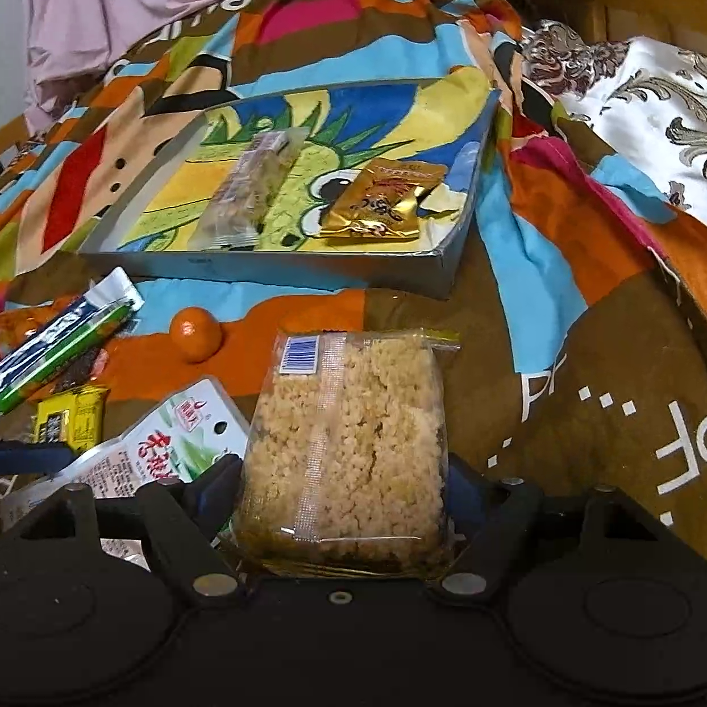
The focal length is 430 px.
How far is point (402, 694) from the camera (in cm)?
3.6
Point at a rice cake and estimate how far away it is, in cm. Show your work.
Location: (348, 423)
Edges: (247, 449), (447, 455)
Size in the image = sqrt((447 - 247)^2 + (455 - 449)^2) = 200 px
Actual size ≈ 6.2 cm
Distance = focal length * actual size / size in the image = 430 * 6.2 / 200 = 13.3 cm
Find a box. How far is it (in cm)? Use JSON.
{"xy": [444, 270], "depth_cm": 20.8}
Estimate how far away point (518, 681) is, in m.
0.036
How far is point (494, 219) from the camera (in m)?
0.249
